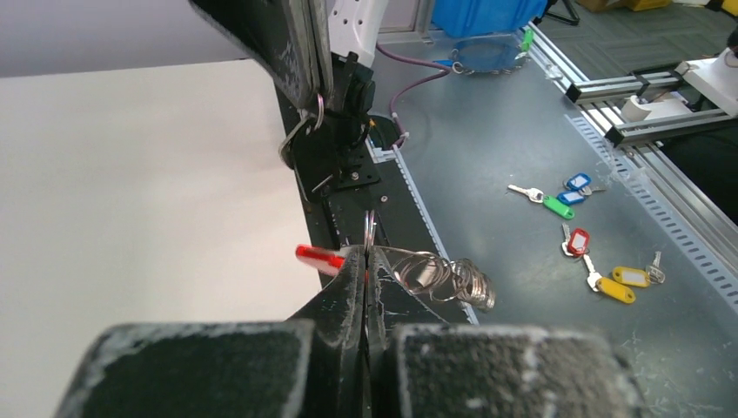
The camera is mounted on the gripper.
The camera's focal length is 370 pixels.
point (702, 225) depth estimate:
55.0 cm
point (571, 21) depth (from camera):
264.9 cm
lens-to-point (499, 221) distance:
51.9 cm
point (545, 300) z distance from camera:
45.3 cm
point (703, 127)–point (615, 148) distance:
19.3 cm
